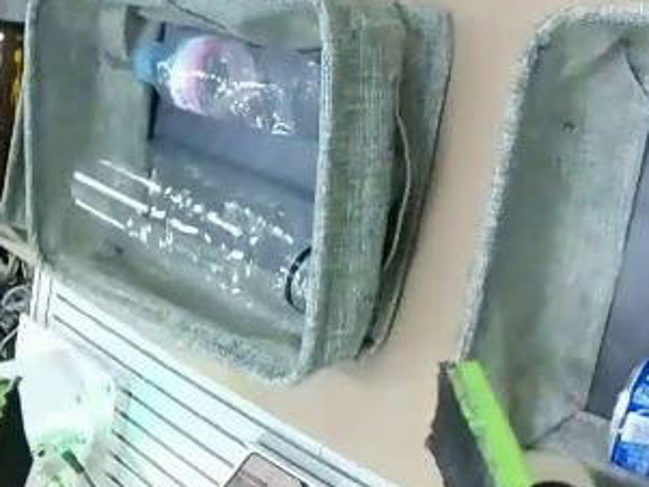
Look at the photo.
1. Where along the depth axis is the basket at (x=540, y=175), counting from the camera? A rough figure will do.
I'd say 37 centimetres.
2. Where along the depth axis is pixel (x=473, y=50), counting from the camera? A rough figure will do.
I'd say 43 centimetres.
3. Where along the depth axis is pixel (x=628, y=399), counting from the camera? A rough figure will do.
I'd say 33 centimetres.
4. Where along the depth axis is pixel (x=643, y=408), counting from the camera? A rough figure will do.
I'd say 32 centimetres.
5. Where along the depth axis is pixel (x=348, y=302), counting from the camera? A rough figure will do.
I'd say 42 centimetres.
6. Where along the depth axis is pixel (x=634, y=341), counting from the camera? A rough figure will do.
I'd say 37 centimetres.
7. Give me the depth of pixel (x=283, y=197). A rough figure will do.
Estimated at 52 centimetres.
